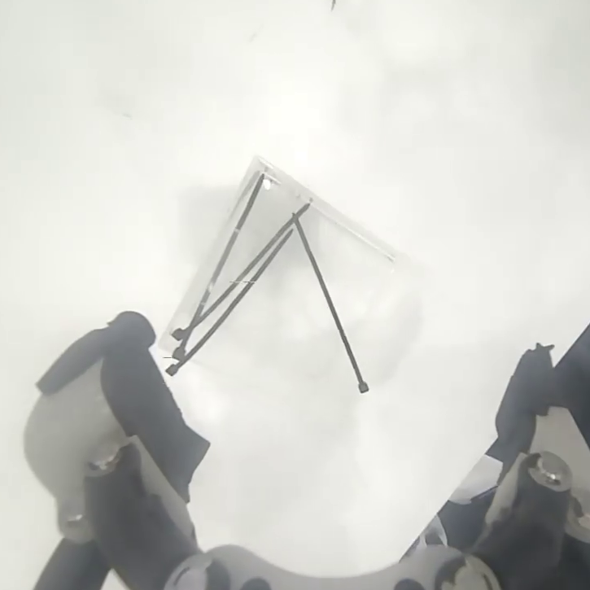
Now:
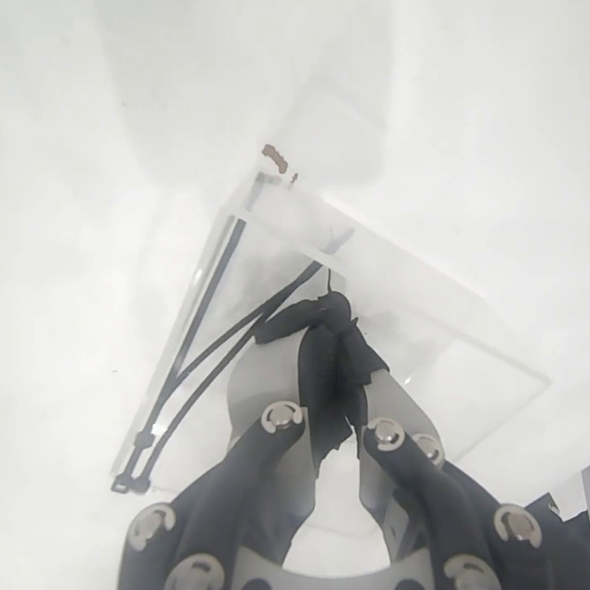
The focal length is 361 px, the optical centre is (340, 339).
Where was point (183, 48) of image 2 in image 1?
[248, 127]
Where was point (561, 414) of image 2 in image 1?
[486, 359]
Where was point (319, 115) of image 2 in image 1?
[315, 159]
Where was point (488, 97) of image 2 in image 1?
[400, 151]
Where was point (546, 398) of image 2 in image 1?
[472, 345]
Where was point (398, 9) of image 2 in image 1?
[352, 112]
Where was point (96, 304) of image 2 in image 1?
[173, 273]
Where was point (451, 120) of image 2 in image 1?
[383, 162]
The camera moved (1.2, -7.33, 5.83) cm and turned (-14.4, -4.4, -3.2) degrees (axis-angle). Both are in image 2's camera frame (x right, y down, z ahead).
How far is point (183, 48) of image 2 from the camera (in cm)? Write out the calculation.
Match in image 1: (248, 127)
Lens distortion: small
Without the rotation = (248, 127) rotated by (14.4, 4.4, 3.2) degrees = (278, -20)
Shift in x = 278 - 183 = 95 px
Pixels from centre = 278 - 340 = -62 px
Depth = (focal length * move right - pixels from centre * move ahead) / shift = (361 * 1.2 - (-62) * 5.83) / 95 = (433.2 - (-361.46)) / 95 = 794.66 / 95 = 8.4 cm
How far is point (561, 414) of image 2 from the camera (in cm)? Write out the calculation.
Match in image 1: (486, 359)
Lens distortion: small
Without the rotation = (486, 359) rotated by (14.4, 4.4, 3.2) degrees = (523, 276)
Shift in y = 276 - 414 = -138 px
Pixels from centre = 276 - 339 = -63 px
Depth = (focal length * move down - pixels from centre * move ahead) / shift = (361 * (-7.33) - (-63) * 5.83) / (-138) = (-2646.13 - (-367.29)) / (-138) = -2278.84 / (-138) = 16.5 cm
